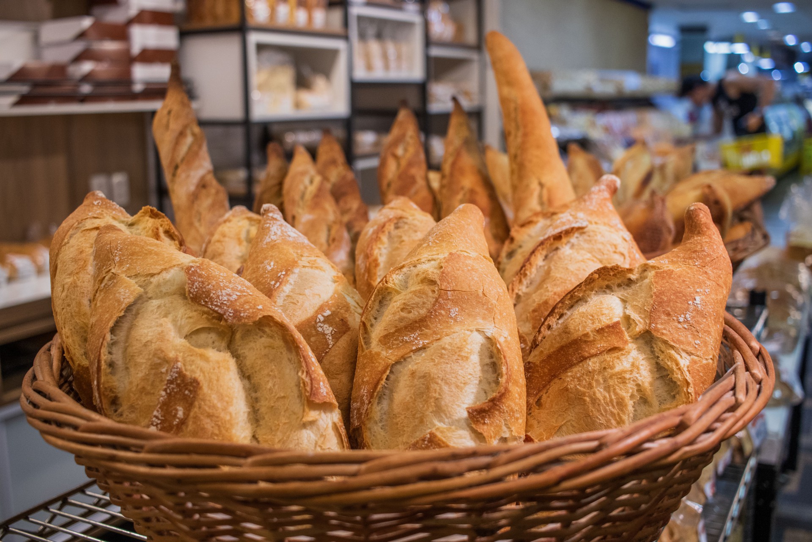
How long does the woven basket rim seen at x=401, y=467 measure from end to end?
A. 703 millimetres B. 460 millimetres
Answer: B
